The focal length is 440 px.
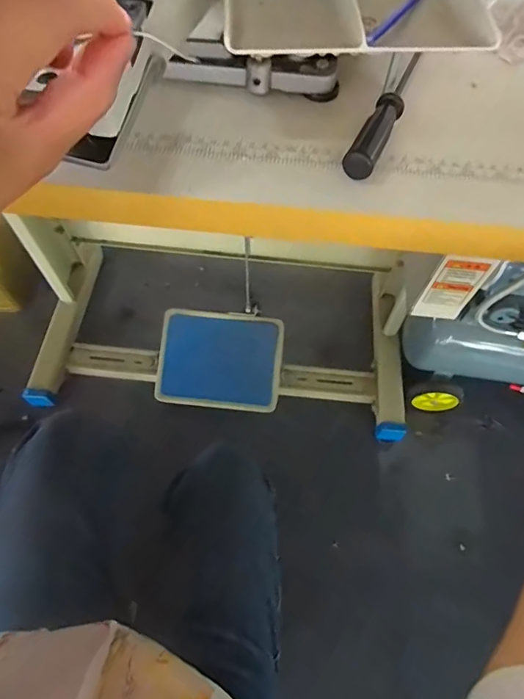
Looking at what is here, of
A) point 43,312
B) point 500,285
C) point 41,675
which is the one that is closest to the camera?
point 41,675

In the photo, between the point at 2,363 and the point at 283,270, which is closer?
the point at 283,270

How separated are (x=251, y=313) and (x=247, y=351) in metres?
0.085

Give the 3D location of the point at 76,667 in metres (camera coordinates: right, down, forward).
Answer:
(-0.114, 0.196, 0.272)

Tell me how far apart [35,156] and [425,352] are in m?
0.861

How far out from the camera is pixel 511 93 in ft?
1.262

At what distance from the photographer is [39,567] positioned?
1.784 feet

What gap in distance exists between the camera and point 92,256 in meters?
1.076

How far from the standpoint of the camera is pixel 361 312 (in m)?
1.081

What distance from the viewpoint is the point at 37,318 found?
3.919ft

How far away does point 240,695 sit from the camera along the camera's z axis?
0.523m

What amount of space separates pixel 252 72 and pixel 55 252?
830 mm

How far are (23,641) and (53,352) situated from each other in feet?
2.681

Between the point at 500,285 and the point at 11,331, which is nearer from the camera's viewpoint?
the point at 500,285

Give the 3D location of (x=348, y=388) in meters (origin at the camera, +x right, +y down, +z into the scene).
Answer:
(0.195, 0.087, 0.991)

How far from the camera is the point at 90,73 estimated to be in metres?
0.159

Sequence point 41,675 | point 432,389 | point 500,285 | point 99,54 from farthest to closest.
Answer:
point 432,389, point 500,285, point 41,675, point 99,54

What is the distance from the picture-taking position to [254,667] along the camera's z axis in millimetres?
536

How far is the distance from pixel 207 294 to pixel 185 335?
273mm

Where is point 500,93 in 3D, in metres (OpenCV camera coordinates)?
(0.208, -0.223, 0.384)

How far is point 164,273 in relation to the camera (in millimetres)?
1197

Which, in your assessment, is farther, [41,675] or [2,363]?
[2,363]

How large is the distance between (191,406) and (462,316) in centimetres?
58.4
